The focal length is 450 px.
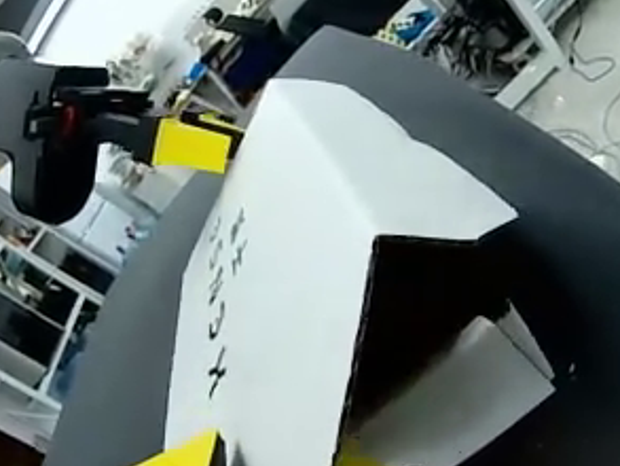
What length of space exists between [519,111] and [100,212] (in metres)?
4.060

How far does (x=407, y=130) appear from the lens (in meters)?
0.241

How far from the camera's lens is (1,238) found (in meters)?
3.194

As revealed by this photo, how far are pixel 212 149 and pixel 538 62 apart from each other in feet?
4.804

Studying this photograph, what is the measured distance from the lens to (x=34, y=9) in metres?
3.660

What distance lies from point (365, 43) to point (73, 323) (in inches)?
137.53

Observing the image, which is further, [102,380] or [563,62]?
[563,62]

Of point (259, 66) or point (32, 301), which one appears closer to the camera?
point (32, 301)

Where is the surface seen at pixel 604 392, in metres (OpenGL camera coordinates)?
(0.073, -0.036, -0.087)

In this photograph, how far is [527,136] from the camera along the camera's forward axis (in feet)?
0.530

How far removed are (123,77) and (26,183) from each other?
5036 mm

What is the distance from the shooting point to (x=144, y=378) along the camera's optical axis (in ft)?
1.147

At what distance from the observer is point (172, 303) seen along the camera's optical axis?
1.320 feet

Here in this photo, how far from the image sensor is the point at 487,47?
1.560 metres

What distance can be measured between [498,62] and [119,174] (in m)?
4.102

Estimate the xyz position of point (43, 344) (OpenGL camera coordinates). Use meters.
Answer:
(-2.015, -0.820, -2.884)

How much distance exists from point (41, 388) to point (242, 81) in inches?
128.83

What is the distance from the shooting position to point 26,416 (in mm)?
2725

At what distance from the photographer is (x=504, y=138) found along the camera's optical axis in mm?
171

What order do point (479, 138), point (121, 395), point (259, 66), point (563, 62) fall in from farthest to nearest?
1. point (259, 66)
2. point (563, 62)
3. point (121, 395)
4. point (479, 138)

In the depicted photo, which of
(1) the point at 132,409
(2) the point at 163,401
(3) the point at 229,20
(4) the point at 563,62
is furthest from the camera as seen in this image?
(3) the point at 229,20

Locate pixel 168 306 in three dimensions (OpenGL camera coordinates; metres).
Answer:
(-0.137, -0.070, -0.414)

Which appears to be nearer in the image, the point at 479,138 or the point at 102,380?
the point at 479,138
